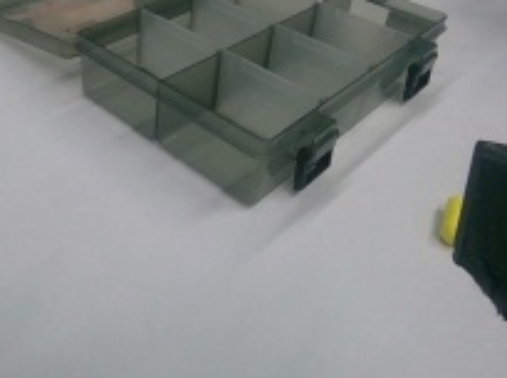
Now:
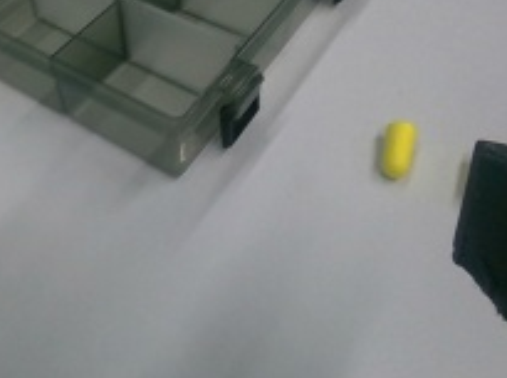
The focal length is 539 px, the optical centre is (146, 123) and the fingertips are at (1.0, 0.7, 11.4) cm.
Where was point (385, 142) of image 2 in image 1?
[444, 214]
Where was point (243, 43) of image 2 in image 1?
[326, 99]
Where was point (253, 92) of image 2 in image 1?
[328, 144]
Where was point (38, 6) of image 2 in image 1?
[142, 57]
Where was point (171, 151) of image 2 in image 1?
[251, 178]
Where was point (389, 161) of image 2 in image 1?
[446, 229]
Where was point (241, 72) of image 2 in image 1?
[319, 123]
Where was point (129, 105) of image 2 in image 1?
[224, 126]
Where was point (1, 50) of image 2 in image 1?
[117, 75]
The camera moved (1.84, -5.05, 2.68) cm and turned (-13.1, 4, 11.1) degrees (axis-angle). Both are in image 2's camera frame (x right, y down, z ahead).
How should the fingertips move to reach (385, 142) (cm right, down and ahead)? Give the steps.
In image 1: (444, 214)
Lens distortion: small
Corrected for the turn = (444, 214) rotated by (13.1, -4, -11.1) degrees = (396, 36)
Parallax in y = 36 - 142 = -106 px
Pixels from centre = 36 - 123 = -87 px
Depth = (focal length * move down - pixels from centre * move ahead) / parallax = (539 * (-5.05) - (-87) * 2.68) / (-106) = (-2721.95 - (-233.16)) / (-106) = -2488.79 / (-106) = 23.5 cm
Right of the camera = (x - centre x) * depth / focal length = (385 - 146) * 23.5 / 539 = 10.4 cm
Down from the camera = (y - centre y) * depth / focal length = (142 - 123) * 23.5 / 539 = 0.8 cm
From the fingertips = (right, down, depth) - fingertips = (10.4, 0.8, 23.5) - (1.0, 0.7, 11.4) = (9.4, 0.1, 12.1) cm
Between the fingers? no
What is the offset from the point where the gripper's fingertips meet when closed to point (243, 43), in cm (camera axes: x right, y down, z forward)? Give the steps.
In image 1: (326, 99)
Lens distortion: small
Corrected for the turn = (326, 99) rotated by (13.1, -4, -11.1) degrees = (272, -58)
Parallax in y = -58 - 43 = -101 px
Pixels from centre = -58 - 123 = -181 px
Depth = (focal length * move down - pixels from centre * move ahead) / parallax = (539 * (-5.05) - (-181) * 2.68) / (-101) = (-2721.95 - (-485.08)) / (-101) = -2236.87 / (-101) = 22.1 cm
Right of the camera = (x - centre x) * depth / focal length = (243 - 146) * 22.1 / 539 = 4.0 cm
Down from the camera = (y - centre y) * depth / focal length = (43 - 123) * 22.1 / 539 = -3.3 cm
From the fingertips = (right, down, depth) - fingertips = (4.0, -3.3, 22.1) - (1.0, 0.7, 11.4) = (3.0, -4.0, 10.7) cm
Between the fingers? no
